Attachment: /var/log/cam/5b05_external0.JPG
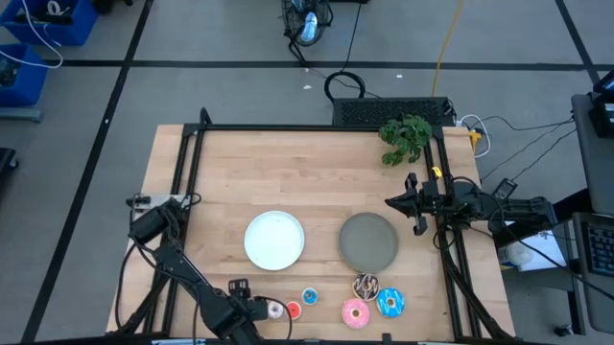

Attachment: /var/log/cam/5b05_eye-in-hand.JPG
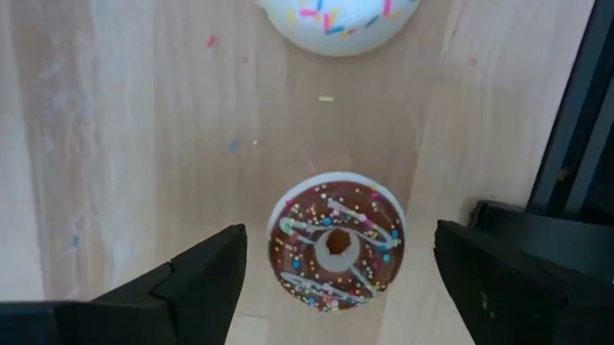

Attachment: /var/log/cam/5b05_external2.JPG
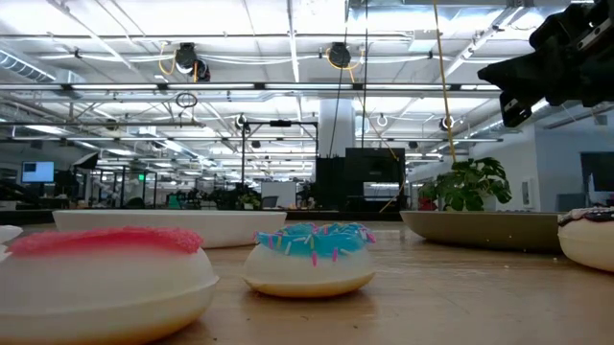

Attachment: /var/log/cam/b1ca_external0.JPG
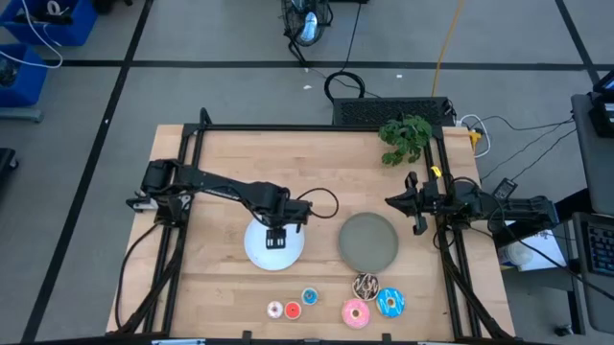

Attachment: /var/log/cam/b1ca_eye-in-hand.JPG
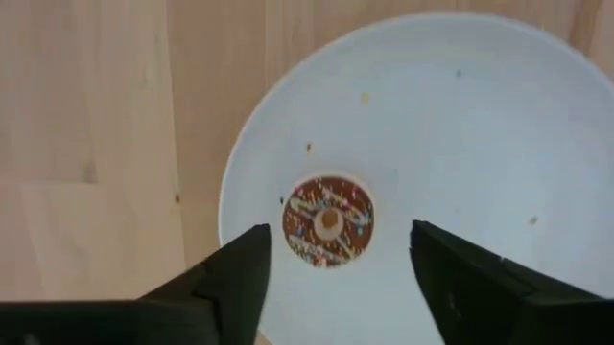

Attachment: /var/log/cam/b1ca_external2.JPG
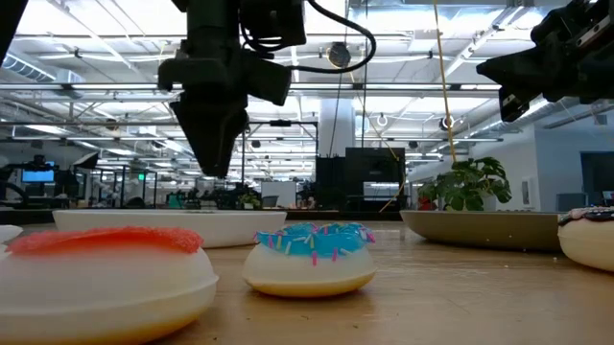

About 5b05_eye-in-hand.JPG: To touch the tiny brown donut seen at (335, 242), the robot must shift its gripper 1 millimeter left, 3 millimeters down and 3 millimeters back.
